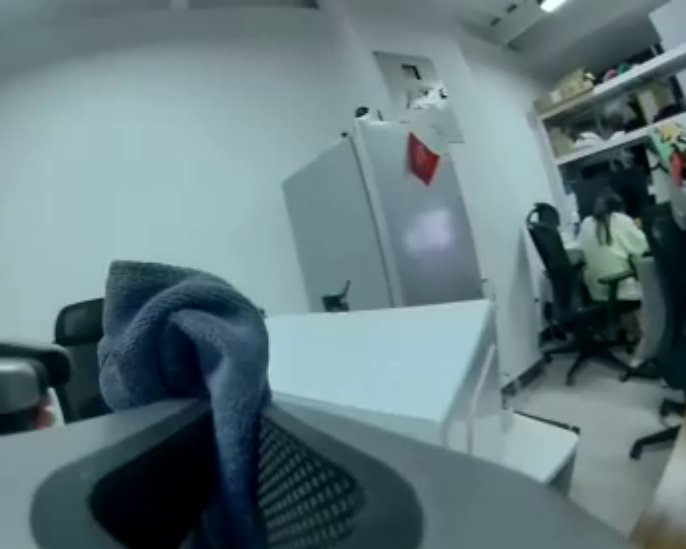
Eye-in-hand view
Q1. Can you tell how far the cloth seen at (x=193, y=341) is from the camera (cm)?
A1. Depth: 9.1 cm.

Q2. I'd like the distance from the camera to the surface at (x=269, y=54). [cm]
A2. 141.2 cm or so.

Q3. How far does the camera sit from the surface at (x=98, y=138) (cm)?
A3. Estimated at 98.6 cm.

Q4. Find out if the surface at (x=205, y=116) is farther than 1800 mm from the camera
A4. no

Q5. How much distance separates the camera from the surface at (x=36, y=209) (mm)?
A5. Its depth is about 851 mm.

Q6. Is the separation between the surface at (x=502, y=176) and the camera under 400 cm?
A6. yes

